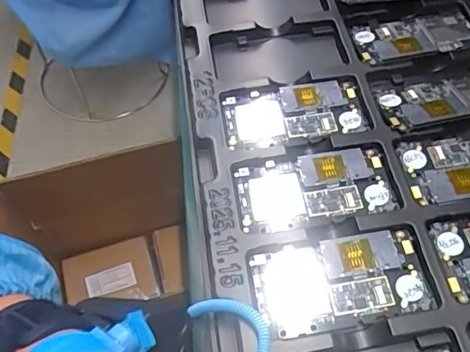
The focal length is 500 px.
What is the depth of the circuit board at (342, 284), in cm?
36.8
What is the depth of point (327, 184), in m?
0.41
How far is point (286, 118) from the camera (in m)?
0.46
